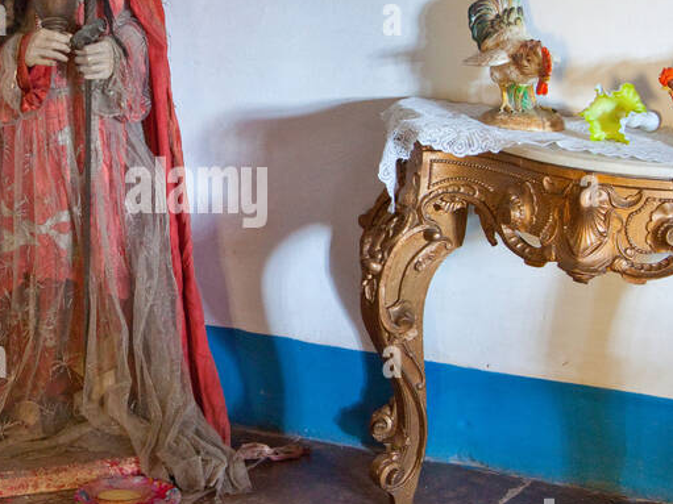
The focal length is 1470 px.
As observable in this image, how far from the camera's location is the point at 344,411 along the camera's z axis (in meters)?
4.87

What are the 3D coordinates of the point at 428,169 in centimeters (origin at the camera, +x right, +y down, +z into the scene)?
(25, -23, 405)

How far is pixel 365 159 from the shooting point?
4718 millimetres

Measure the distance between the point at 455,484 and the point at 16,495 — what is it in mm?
1335

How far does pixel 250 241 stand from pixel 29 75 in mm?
1095

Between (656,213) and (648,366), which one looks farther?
(648,366)

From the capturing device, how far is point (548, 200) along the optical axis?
12.6 feet

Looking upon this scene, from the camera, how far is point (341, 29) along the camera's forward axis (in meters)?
4.67

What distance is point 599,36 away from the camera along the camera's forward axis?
4.32 m

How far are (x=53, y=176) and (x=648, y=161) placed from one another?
1767 millimetres

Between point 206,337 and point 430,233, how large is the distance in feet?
3.07

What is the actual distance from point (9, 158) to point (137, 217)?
1.41ft

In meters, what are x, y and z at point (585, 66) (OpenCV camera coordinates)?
(0.72, -0.54, 4.35)

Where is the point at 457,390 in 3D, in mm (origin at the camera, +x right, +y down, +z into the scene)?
(378, 436, 4682)

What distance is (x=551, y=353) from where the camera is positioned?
454 centimetres

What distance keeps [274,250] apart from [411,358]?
87 cm

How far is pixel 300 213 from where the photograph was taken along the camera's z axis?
4.85 metres

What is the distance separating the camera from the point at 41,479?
4.31 m

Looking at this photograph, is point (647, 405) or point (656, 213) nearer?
point (656, 213)

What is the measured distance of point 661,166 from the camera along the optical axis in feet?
12.0
